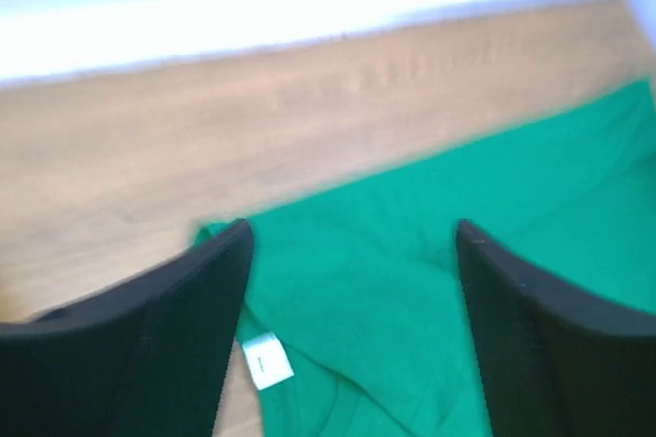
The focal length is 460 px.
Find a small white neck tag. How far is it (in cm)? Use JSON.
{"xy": [270, 368], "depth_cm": 35.5}
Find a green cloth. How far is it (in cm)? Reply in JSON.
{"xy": [590, 189], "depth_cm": 54.3}
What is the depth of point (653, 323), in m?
0.066
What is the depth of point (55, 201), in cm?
35.5
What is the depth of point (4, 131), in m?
0.361
